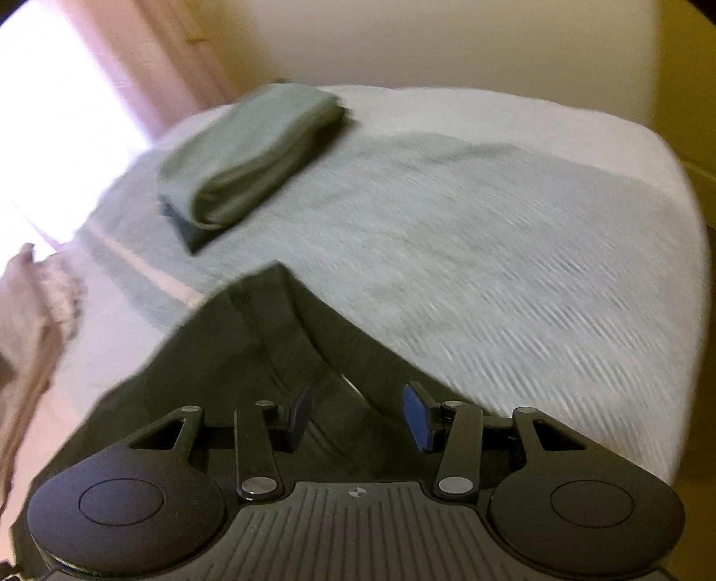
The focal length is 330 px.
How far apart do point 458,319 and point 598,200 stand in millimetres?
185

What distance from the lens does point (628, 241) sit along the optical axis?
0.205 meters

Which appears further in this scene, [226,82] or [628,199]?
[226,82]

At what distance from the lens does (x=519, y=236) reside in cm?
24.5

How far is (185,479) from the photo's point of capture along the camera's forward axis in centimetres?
5.4

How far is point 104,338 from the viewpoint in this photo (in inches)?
14.84

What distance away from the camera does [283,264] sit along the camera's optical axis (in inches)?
11.89

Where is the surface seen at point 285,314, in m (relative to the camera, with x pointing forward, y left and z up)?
(0.261, 0.061, -0.004)

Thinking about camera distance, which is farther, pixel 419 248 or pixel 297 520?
pixel 419 248

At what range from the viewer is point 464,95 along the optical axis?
40.9 centimetres

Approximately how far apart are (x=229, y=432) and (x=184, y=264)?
0.363m

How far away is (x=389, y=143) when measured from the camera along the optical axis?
14.93 inches

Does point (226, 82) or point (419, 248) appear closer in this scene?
point (419, 248)

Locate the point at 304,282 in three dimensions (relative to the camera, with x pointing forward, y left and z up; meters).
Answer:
(0.287, 0.050, 0.023)

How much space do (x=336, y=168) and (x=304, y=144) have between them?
6.8 cm

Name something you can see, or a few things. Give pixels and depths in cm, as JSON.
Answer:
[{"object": "folded grey-green garment", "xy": [251, 156], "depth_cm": 37.6}]

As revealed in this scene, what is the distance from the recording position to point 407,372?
0.199m

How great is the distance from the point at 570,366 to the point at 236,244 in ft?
1.129
